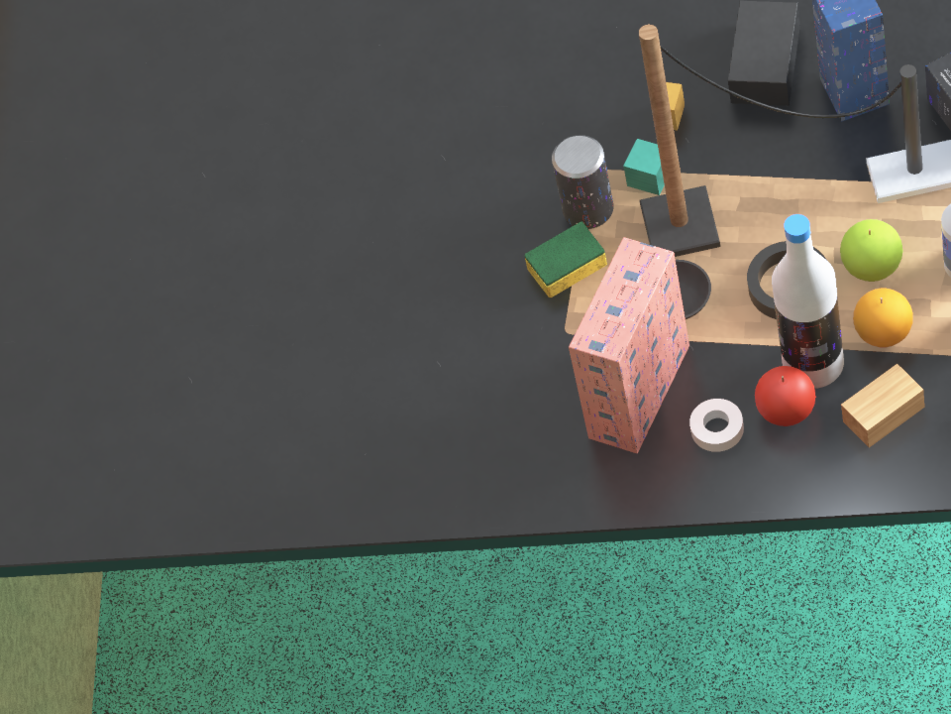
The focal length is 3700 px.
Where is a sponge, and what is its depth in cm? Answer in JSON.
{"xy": [566, 259], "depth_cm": 466.6}
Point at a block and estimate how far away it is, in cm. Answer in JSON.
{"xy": [883, 406], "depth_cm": 447.8}
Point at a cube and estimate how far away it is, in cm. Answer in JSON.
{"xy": [644, 168], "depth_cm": 471.1}
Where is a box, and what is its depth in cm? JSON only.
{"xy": [851, 54], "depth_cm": 465.3}
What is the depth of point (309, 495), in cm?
457.2
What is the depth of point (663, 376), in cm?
454.3
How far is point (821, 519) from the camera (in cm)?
445.5
